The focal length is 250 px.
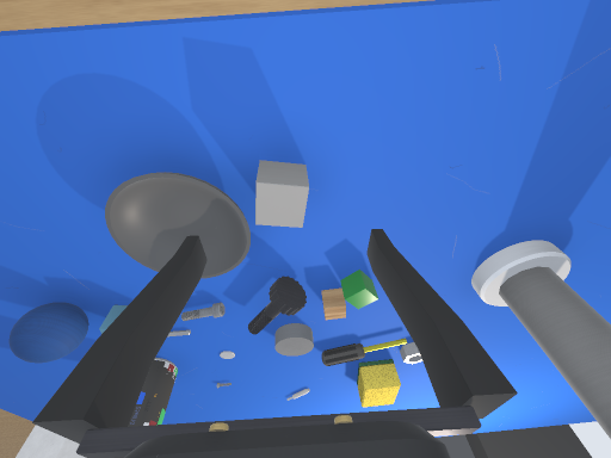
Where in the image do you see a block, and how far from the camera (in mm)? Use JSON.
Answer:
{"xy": [281, 193], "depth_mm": 167}

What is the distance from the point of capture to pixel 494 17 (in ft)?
0.471

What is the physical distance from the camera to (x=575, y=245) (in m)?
0.270

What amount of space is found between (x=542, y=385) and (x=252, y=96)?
79.6 centimetres

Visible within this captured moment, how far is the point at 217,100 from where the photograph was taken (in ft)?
0.528

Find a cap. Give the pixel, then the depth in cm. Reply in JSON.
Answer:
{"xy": [294, 339], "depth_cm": 31.7}

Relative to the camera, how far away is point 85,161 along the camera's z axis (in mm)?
180

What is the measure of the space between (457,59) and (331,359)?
14.29 inches

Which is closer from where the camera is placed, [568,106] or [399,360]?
[568,106]

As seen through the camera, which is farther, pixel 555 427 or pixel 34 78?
pixel 555 427

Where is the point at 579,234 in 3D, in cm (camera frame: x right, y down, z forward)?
(28.0, 0.5, 26.0)

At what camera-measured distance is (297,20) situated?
0.139 m

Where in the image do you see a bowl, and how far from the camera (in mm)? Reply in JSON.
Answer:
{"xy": [174, 216], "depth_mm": 209}

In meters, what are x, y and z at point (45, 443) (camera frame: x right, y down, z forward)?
(-1.597, 1.318, 1.563)

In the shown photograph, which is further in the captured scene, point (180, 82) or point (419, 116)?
point (419, 116)

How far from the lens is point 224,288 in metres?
0.276

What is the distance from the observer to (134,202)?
0.191 metres

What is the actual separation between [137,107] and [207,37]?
6.3 cm

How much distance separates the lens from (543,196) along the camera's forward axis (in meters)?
0.226

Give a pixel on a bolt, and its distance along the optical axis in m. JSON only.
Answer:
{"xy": [284, 301], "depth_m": 0.243}

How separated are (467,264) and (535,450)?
5.139ft
